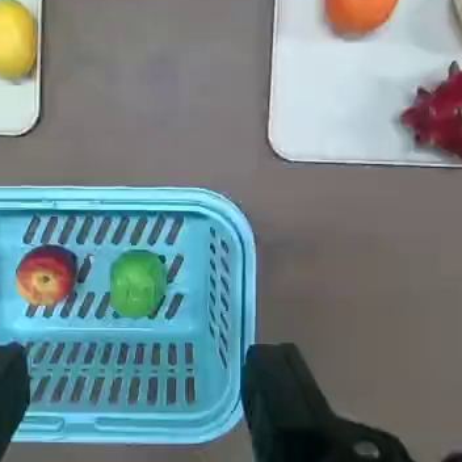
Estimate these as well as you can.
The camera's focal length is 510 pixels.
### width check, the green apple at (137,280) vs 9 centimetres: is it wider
no

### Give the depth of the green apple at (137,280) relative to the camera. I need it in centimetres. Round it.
approximately 56 centimetres

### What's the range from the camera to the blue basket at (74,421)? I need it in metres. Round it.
approximately 0.47 metres

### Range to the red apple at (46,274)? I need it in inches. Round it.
approximately 22 inches

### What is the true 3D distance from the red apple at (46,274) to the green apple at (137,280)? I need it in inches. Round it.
approximately 4 inches

